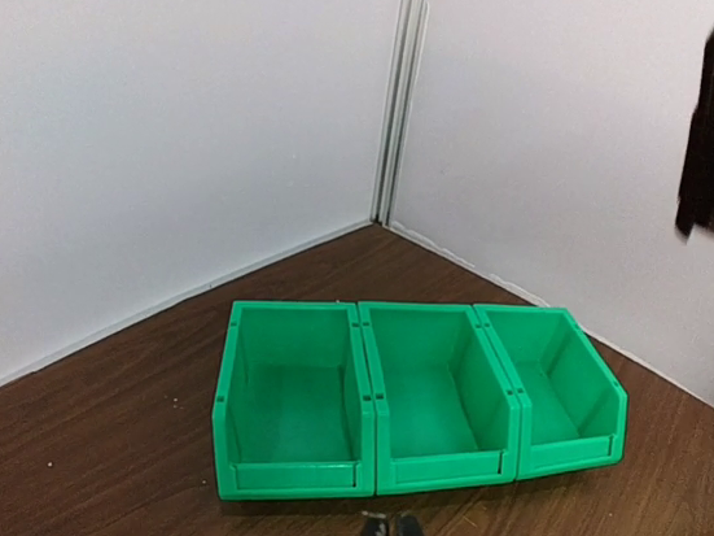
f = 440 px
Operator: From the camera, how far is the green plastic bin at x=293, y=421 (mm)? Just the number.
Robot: 391
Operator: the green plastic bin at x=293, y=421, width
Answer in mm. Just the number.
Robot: 120
